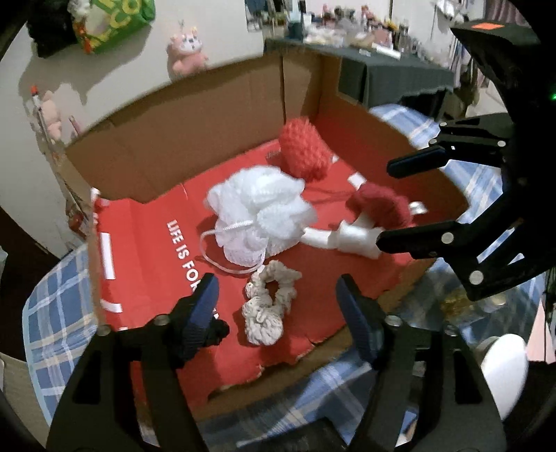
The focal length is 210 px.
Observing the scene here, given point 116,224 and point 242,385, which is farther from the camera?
point 116,224

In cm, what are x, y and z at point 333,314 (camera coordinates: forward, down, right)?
(17.4, 8.2, 5.1)

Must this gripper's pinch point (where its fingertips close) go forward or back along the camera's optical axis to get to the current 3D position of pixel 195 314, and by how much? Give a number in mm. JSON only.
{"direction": "back", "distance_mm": 45}

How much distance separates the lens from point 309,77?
0.825ft

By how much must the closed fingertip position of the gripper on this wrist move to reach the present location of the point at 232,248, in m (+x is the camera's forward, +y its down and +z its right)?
(0.045, -0.013, -0.036)

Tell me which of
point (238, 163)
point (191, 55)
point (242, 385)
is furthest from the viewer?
point (191, 55)

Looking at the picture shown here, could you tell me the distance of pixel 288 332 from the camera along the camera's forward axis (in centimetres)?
16.7

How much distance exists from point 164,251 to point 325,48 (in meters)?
0.941

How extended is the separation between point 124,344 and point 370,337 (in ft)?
0.328

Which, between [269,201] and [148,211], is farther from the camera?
[148,211]

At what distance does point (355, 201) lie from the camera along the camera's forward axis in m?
0.246

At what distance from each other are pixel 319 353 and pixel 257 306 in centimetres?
6.0

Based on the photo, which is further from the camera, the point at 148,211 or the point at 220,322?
the point at 148,211

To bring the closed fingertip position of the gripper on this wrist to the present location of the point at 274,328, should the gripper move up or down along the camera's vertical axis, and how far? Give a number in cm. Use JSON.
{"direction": "down", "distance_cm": 4.3}

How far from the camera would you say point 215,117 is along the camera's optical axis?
23.4 centimetres

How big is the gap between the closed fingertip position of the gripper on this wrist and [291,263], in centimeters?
7.7

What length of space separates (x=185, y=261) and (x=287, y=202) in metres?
0.126

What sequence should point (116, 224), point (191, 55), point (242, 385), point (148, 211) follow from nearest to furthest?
point (242, 385) → point (116, 224) → point (148, 211) → point (191, 55)

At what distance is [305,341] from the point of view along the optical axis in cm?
16.2

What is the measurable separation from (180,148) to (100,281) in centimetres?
17.9

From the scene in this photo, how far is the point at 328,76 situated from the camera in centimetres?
25.0

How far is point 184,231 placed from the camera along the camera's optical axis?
0.233 metres

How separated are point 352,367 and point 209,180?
0.272 m

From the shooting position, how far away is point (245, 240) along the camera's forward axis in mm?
175

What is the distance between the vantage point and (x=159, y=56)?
2.154ft

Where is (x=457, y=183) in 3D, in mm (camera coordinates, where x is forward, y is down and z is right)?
(263, -66, 308)

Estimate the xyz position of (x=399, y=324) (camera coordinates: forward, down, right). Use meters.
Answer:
(0.070, 0.042, 0.051)
